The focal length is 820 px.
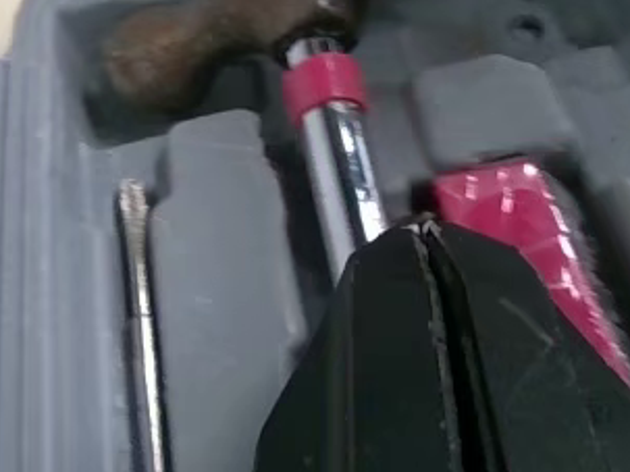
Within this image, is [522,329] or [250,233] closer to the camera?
[522,329]

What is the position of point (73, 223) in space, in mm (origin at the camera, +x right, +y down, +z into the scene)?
(-34, -2, 119)

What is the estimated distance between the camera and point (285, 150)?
0.125 m

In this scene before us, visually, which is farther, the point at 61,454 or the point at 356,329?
the point at 61,454

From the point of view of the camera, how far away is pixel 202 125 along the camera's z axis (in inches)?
4.83

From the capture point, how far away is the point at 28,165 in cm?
12.0

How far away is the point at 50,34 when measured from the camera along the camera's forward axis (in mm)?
132

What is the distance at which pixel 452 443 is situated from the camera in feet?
0.203

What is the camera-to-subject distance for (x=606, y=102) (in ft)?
0.403

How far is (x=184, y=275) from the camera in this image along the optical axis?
11.0cm

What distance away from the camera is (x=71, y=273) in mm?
114

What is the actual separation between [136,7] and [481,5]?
0.194 ft

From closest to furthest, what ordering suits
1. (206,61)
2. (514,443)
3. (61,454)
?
1. (514,443)
2. (61,454)
3. (206,61)

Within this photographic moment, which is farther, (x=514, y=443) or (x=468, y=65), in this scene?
(x=468, y=65)

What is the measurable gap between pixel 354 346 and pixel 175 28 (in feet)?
0.259

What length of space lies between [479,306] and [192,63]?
0.075m

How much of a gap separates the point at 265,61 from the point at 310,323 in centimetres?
4.7

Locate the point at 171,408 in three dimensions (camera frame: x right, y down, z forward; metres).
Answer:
(-0.017, 0.021, 0.102)

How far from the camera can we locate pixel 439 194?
0.361ft

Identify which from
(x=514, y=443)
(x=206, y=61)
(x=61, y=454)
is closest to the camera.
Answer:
(x=514, y=443)

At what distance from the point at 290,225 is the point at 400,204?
0.016 m

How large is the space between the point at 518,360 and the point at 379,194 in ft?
0.150

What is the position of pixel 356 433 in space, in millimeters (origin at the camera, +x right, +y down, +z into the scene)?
(3, 15, 63)
